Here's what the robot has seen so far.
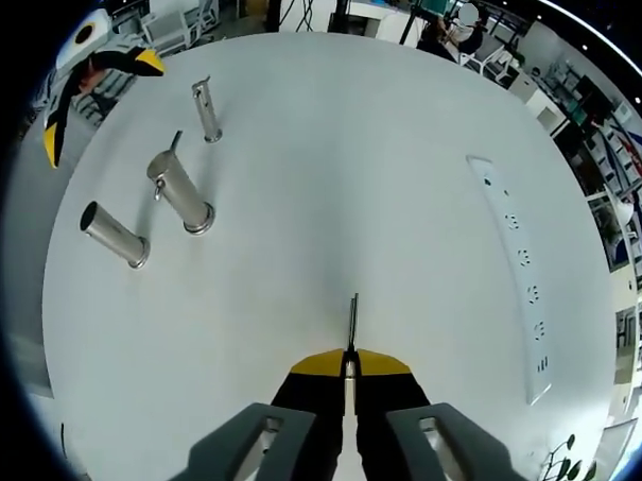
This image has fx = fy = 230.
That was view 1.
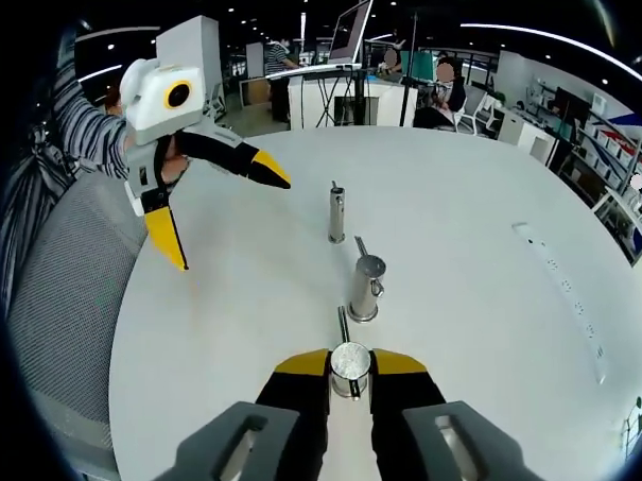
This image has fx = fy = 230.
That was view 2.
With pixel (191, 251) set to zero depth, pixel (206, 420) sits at -13.1 centimetres.
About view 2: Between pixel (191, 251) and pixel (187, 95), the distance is 18.0 centimetres.
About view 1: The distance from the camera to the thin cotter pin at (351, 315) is 13.7 centimetres.
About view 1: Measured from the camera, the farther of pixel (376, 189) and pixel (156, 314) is pixel (376, 189).
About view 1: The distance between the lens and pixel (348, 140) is 19.9 centimetres.
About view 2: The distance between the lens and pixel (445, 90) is 164.6 centimetres.
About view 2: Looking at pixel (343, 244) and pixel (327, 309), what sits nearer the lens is pixel (327, 309).
